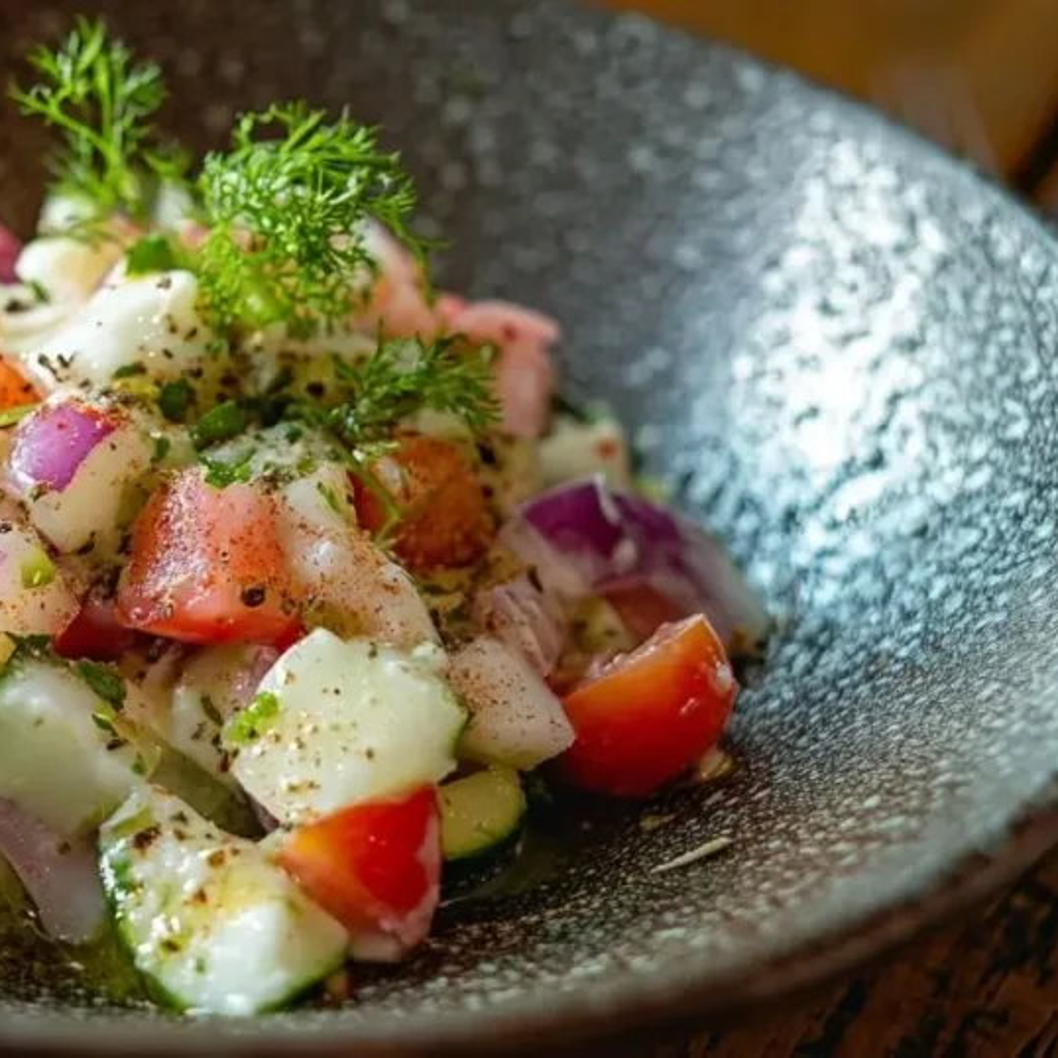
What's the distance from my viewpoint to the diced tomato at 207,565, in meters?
0.291 meters
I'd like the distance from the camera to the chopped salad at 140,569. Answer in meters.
0.297 meters
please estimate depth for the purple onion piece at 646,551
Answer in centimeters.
34.2 centimeters
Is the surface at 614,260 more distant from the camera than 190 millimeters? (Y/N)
Y
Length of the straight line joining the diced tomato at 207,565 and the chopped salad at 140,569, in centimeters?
1.0 centimeters
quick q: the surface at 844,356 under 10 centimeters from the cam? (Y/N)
N
